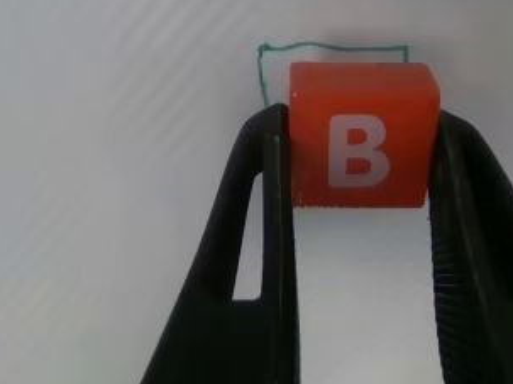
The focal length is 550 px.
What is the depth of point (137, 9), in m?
0.140
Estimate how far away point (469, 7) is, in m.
0.141
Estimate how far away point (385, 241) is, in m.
0.181
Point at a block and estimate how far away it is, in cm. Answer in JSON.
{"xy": [361, 105], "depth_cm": 11.3}
